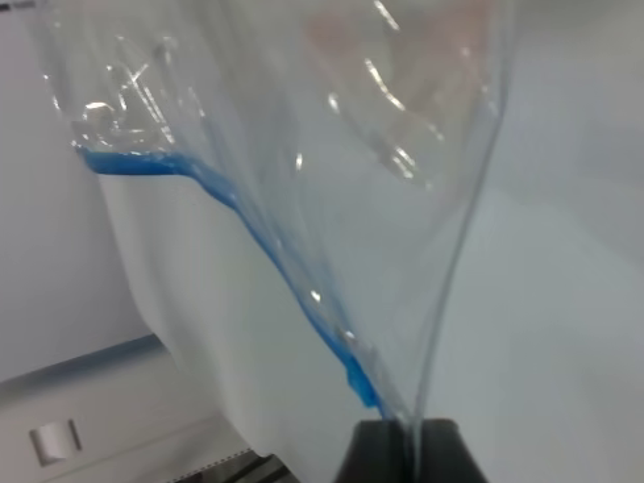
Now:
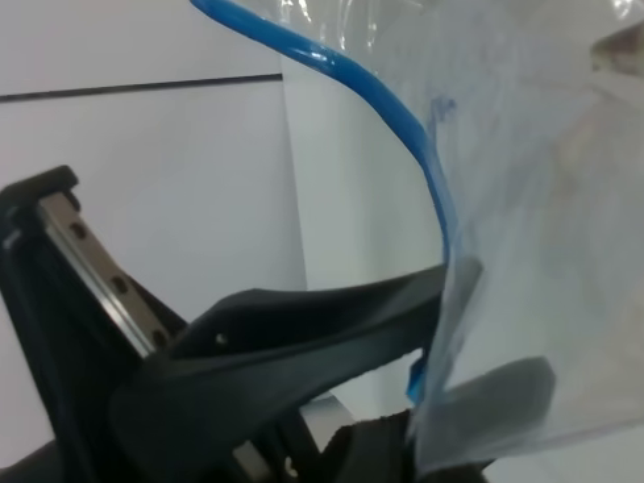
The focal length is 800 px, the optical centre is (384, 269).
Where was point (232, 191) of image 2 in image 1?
[7, 131]
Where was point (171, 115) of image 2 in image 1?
out of view
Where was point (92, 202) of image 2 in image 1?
out of view
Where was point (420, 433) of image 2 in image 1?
on the gripper
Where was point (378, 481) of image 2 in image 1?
on the gripper
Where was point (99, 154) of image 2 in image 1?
out of view
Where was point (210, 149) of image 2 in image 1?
out of view
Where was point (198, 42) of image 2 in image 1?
out of view
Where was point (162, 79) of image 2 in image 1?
out of view
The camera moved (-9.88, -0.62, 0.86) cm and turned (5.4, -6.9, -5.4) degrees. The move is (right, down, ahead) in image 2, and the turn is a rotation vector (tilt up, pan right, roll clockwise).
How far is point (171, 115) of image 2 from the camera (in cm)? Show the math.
Same point in image 1: out of view, so can't triangulate
Depth by eye ≈ 76.6 cm
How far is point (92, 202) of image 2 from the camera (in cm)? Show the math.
Same point in image 1: out of view, so can't triangulate
Depth by eye ≈ 77.1 cm
